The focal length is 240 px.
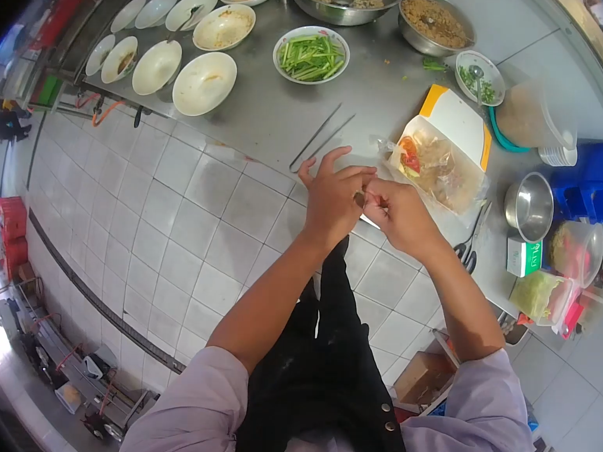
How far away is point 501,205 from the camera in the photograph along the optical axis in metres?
0.46

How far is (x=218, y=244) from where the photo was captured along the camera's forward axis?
1.44 meters

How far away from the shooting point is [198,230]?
1.43 meters

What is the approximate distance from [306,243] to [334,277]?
0.84 metres

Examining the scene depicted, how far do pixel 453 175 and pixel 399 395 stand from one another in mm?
1698

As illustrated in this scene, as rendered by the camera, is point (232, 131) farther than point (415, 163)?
Yes

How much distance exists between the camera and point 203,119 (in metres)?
0.50

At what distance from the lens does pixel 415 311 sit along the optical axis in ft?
4.46

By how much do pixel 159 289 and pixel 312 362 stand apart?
1489 mm

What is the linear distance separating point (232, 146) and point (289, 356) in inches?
22.75

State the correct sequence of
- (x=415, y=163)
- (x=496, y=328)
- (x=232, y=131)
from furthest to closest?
(x=232, y=131)
(x=415, y=163)
(x=496, y=328)

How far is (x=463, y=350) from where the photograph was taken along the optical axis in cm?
30.4

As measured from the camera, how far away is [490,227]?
467mm

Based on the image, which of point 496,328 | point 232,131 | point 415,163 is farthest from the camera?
point 232,131

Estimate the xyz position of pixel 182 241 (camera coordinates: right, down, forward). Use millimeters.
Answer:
(-797, 99, 1460)

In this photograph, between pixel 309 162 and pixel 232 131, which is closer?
pixel 309 162

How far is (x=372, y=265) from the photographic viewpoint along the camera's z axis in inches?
52.69

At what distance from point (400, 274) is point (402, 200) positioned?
116.3 cm

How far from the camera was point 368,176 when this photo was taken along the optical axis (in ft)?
1.28

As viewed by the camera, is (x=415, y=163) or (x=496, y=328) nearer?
(x=496, y=328)

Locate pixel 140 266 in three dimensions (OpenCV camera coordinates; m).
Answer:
(-1.254, 0.300, 1.537)

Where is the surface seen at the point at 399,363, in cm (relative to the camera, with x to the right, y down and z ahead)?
(67.9, 97.3, 139.3)

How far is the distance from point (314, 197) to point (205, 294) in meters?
1.41
